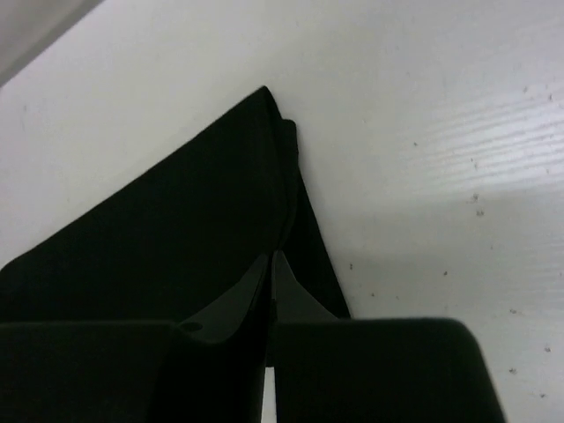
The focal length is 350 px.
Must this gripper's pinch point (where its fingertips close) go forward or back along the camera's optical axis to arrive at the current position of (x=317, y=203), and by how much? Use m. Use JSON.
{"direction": "forward", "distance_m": 0.073}

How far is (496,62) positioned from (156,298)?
0.959ft

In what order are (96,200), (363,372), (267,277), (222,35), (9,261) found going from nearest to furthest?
(363,372), (267,277), (222,35), (96,200), (9,261)

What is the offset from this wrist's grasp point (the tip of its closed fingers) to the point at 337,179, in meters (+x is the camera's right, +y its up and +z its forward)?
(0.038, 0.041, 0.066)

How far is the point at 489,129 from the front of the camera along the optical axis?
0.171 meters

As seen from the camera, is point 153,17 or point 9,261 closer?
point 153,17

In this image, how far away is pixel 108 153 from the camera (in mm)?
336

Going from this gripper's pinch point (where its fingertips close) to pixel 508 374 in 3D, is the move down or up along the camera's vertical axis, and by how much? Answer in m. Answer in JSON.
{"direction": "down", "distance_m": 0.061}

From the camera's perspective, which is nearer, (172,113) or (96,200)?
(172,113)

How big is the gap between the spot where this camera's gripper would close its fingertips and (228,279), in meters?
0.121

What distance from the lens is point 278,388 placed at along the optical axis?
0.030m

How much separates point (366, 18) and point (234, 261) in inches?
7.10

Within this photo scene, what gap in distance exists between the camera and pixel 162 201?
0.964 ft

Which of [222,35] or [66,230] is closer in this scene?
[222,35]

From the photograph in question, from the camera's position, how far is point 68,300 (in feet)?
1.205

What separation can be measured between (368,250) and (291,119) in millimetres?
98

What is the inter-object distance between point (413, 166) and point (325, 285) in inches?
3.48

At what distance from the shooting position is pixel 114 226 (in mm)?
328

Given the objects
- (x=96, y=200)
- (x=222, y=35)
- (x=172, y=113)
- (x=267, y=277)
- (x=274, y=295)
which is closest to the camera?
(x=274, y=295)

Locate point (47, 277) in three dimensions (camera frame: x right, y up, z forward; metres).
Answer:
(-0.267, -0.071, 0.388)

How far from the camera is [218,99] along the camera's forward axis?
0.857 feet

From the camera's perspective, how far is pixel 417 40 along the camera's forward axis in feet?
0.612

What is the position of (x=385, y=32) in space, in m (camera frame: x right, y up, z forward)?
(0.058, 0.104, 0.195)

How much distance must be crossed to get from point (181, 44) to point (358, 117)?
0.166 meters

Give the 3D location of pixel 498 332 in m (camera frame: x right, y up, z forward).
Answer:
(0.109, -0.060, 0.174)

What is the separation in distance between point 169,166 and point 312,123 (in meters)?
0.132

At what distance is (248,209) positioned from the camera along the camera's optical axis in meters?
0.249
